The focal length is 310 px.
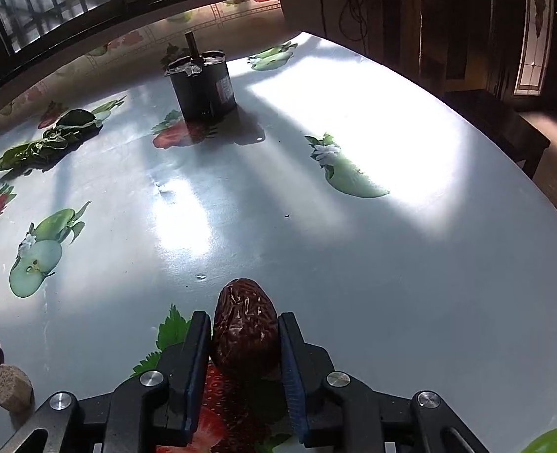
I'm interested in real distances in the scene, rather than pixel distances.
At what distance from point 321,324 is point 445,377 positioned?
6.5 cm

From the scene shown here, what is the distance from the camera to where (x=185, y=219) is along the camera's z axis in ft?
0.633

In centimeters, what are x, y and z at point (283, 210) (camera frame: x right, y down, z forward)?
(0.3, -1.0, 18.8)

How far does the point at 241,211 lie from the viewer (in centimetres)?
19.1

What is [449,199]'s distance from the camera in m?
0.153

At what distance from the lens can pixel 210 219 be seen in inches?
7.48

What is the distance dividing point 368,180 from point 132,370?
7.01 inches

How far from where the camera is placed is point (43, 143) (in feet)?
0.928

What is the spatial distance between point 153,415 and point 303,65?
0.362 metres

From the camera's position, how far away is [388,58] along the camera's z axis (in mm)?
1098

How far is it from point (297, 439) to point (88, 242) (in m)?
0.187

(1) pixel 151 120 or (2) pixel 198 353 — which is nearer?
(2) pixel 198 353

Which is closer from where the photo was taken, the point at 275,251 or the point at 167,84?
the point at 275,251

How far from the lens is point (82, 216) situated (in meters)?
0.210

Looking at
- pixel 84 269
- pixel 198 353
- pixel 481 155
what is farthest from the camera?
pixel 84 269

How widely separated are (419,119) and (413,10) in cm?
102.5

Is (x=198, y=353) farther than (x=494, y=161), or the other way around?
(x=494, y=161)

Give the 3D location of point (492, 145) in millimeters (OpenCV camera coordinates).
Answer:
(124, -47, 138)

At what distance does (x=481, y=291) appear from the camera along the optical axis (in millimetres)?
123

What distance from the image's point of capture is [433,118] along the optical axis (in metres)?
0.175

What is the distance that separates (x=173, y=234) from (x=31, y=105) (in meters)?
0.553

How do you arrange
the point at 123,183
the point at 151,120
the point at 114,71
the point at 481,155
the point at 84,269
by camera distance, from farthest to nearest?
the point at 114,71
the point at 151,120
the point at 123,183
the point at 84,269
the point at 481,155

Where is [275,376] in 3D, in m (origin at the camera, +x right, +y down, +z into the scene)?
(0.000, 0.064, 0.120)
